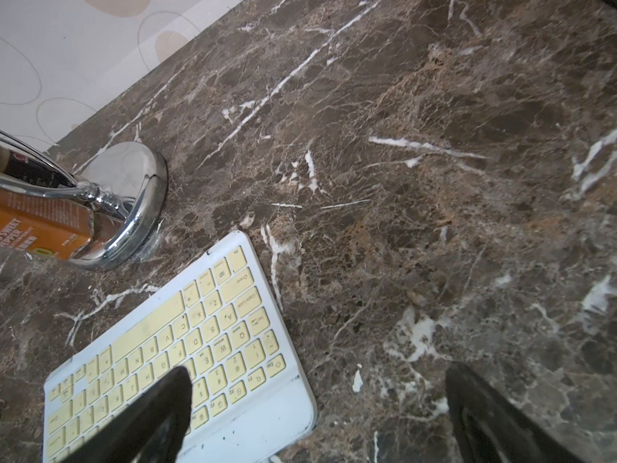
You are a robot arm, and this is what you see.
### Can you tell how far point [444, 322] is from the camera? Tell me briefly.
Measured from the camera, point [444, 322] is 0.149 m away.

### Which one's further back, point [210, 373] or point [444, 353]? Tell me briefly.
Looking at point [210, 373] and point [444, 353], the one further back is point [210, 373].

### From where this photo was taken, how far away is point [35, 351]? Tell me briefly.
Seen from the camera, point [35, 351] lies at a depth of 0.289 m.

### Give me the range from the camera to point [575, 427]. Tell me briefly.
The estimated depth of point [575, 427] from the camera is 0.116 m.

